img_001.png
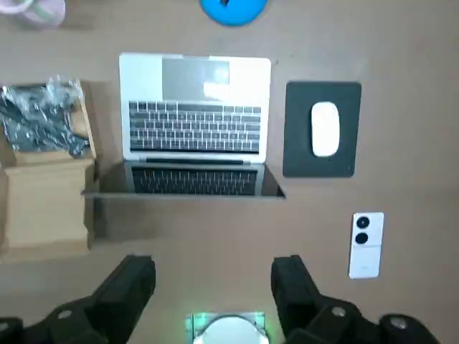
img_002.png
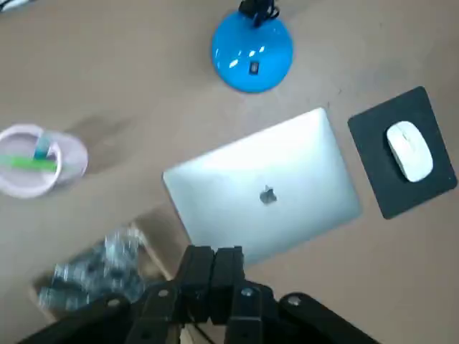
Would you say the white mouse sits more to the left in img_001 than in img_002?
yes
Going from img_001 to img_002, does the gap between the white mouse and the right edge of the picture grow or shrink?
shrink
